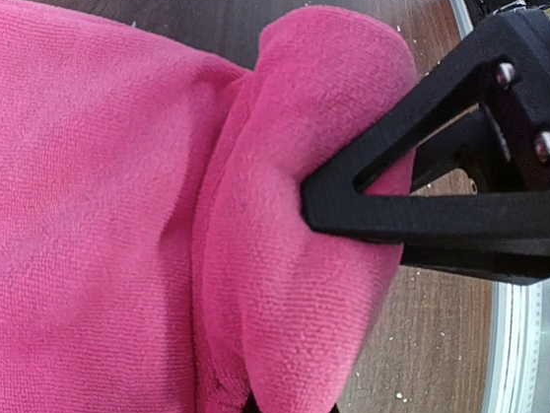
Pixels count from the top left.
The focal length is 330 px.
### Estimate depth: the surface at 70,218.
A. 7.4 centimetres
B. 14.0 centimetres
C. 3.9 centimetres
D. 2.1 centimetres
A

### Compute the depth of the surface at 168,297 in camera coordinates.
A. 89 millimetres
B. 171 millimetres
A

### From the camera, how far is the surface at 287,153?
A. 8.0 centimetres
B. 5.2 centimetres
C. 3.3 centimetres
A

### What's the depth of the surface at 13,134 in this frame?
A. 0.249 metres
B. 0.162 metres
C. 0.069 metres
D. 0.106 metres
C

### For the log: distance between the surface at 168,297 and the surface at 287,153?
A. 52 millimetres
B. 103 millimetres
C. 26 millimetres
A

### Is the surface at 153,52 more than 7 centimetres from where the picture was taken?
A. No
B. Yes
B

